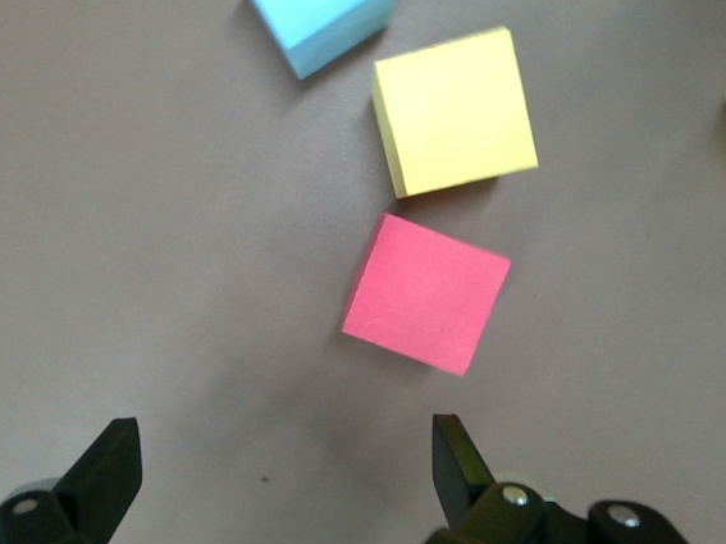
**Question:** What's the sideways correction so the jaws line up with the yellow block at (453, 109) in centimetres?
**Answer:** Right by 7.2 cm.

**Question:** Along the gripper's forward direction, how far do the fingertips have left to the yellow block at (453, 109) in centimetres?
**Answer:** 7.1 cm.

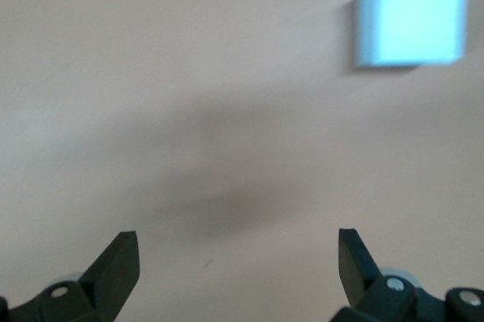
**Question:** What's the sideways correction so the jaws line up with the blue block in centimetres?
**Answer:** Right by 12.2 cm.

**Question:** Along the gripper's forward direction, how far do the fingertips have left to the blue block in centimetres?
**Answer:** 9.6 cm.

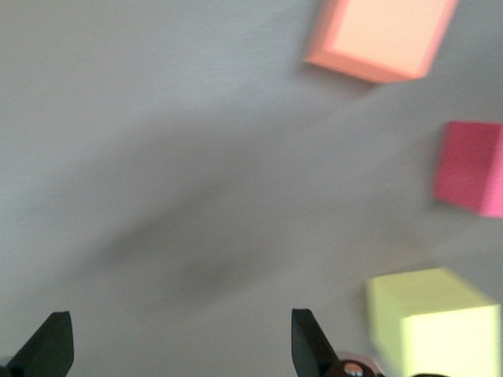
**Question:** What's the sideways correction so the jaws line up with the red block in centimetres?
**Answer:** Right by 19.4 cm.

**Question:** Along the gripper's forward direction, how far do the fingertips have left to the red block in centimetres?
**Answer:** 9.2 cm.

